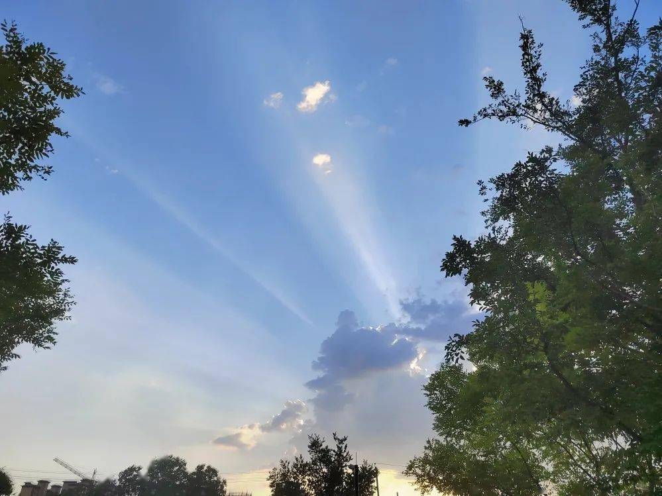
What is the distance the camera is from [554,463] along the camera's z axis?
18.9 meters

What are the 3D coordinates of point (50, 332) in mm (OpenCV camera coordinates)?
(-16974, 5136, 22797)

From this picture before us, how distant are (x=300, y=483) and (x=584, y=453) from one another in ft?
98.5

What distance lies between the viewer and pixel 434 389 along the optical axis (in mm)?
28453

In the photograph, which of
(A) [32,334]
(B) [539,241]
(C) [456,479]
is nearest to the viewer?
(B) [539,241]

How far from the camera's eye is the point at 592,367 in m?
11.5

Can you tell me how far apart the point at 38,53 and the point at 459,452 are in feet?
101

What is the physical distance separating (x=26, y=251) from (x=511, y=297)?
1600 centimetres

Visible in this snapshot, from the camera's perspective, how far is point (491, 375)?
1291 cm

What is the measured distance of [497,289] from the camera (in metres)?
14.1

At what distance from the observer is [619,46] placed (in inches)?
589

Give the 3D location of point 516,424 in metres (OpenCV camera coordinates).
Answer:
(7.44, 7.09, 15.09)

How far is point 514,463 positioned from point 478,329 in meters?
14.8

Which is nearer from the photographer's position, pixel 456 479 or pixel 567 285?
pixel 567 285

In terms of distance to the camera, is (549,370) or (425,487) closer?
(549,370)

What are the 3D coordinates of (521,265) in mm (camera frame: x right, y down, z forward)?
(7560, 709, 14914)

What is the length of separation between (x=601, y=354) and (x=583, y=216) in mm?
4174

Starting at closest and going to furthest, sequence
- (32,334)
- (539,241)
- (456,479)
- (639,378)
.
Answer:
(639,378) → (539,241) → (32,334) → (456,479)

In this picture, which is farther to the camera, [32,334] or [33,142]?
[32,334]

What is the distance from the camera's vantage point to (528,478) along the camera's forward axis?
2209 centimetres

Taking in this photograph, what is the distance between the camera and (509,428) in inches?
663

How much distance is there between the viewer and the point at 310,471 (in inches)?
1470

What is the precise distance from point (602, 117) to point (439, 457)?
24.3 m
